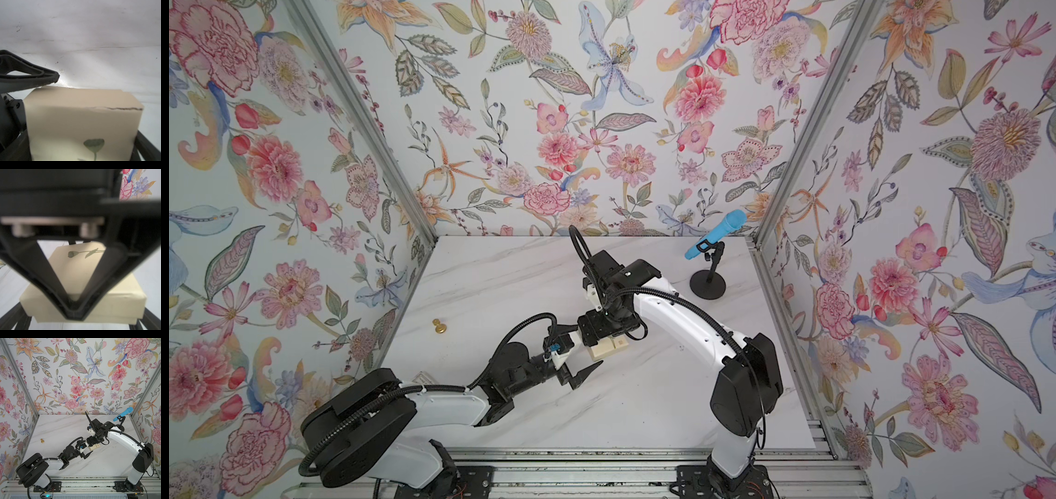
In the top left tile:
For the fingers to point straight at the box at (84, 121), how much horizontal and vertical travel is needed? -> 0.4 centimetres right; 3.0 centimetres up
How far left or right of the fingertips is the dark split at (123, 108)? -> 3.3 centimetres right
